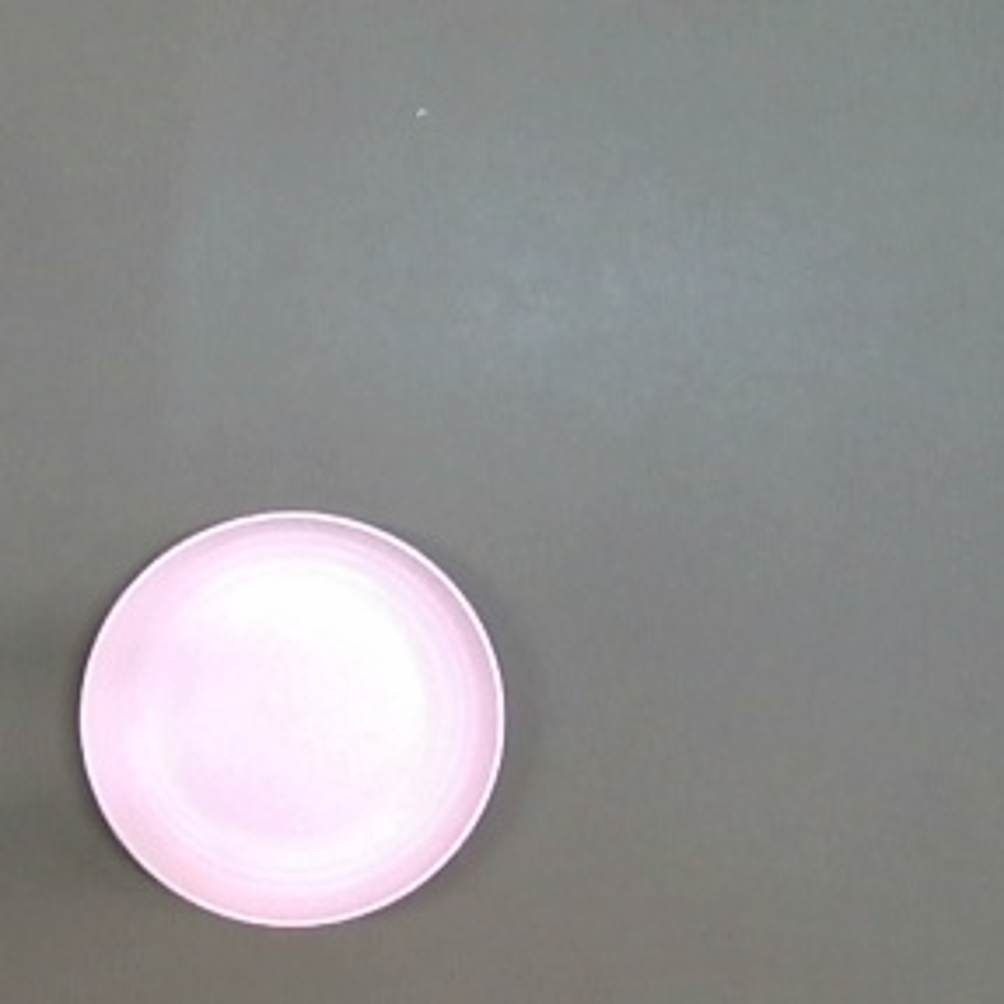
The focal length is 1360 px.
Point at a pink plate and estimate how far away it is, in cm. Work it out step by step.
Position in the image: (295, 718)
Endpoints: (78, 720), (505, 720)
Size in pixels = 505 - 78 = 427 px
Real size ≈ 19.9 cm
Depth = focal length × real size / size in pixels = 1360 × 19.9 / 427 = 63.4 cm
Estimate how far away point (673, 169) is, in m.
0.624
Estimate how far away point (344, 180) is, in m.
0.619
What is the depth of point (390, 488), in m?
0.640
